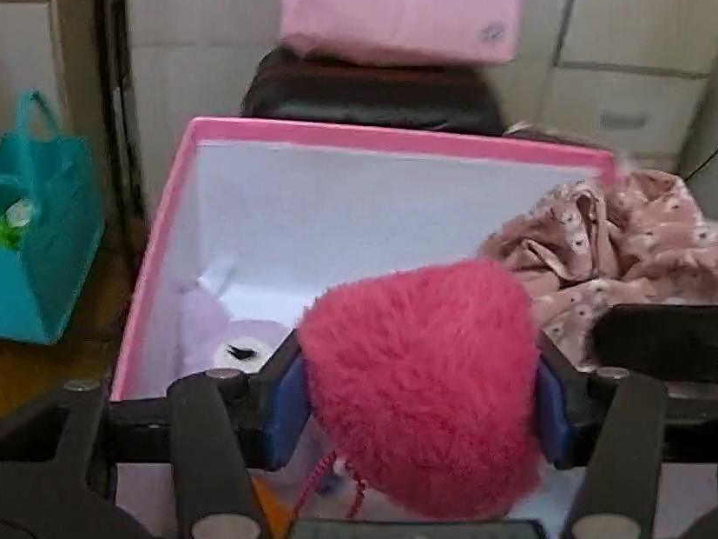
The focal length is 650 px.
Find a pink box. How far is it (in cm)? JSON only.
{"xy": [388, 139], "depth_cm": 30.0}
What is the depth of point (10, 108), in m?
1.061
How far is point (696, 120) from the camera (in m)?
1.240
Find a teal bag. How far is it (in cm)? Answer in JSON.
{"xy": [15, 248], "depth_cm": 72.7}
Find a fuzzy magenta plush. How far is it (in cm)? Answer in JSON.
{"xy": [427, 391], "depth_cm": 12.0}
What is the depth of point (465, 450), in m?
0.115
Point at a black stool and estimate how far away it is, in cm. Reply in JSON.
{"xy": [375, 91], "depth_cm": 85.7}
